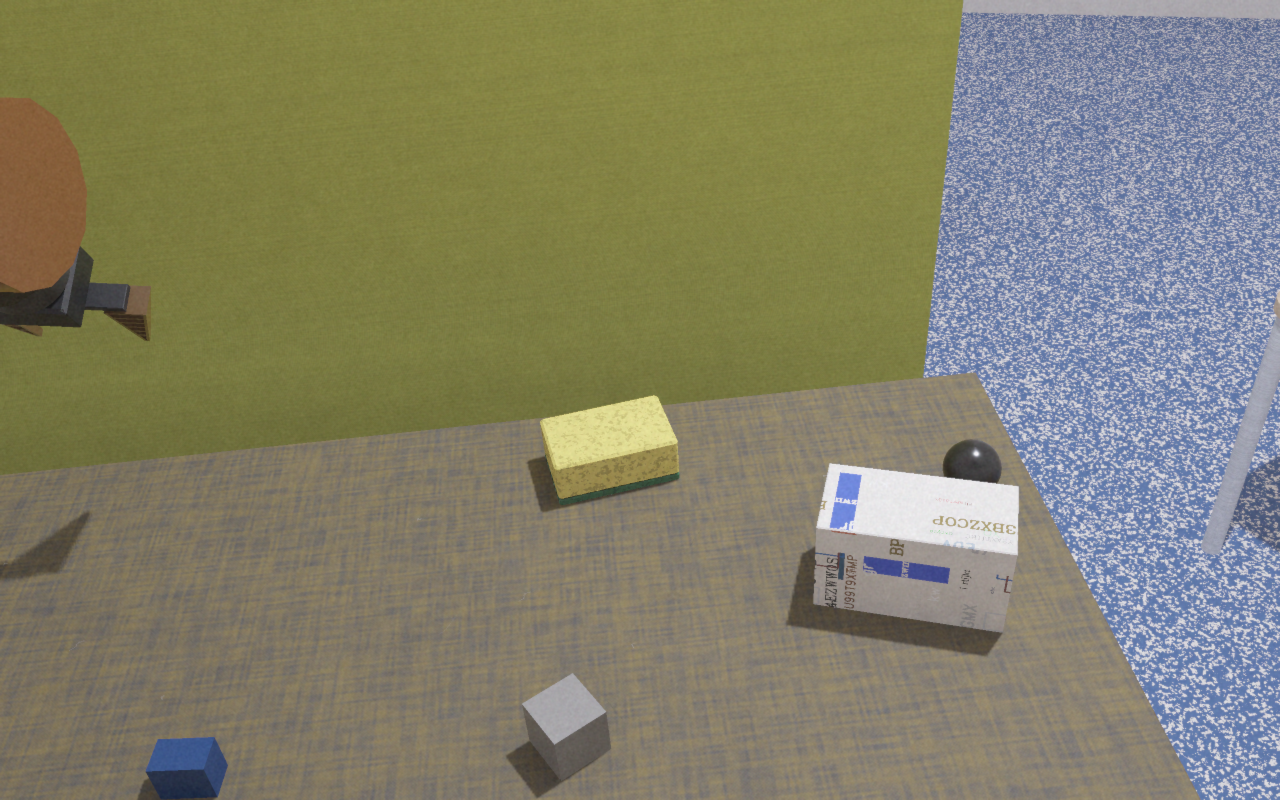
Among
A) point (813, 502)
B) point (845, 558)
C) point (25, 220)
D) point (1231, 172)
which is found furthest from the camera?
point (1231, 172)

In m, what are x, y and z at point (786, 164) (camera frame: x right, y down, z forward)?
(0.131, -0.210, 1.039)

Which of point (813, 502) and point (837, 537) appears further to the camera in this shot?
point (813, 502)

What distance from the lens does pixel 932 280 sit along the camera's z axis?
3.705 feet

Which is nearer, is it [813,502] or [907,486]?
[907,486]

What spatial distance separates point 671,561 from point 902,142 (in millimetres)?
448

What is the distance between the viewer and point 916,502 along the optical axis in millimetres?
770

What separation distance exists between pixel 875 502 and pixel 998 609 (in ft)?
0.344

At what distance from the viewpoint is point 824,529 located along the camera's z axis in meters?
0.757

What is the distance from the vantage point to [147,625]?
830 millimetres

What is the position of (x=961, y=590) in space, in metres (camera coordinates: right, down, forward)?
(0.210, 0.124, 0.759)

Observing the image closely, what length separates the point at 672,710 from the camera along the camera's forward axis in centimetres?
74.3

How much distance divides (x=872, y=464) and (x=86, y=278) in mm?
582

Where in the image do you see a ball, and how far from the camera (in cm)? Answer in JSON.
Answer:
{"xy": [972, 462], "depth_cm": 85.1}

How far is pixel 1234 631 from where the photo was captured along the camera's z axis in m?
1.674

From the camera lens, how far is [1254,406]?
161.8 cm

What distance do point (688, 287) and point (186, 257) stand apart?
1.505 feet

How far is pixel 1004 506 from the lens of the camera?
76.1 centimetres
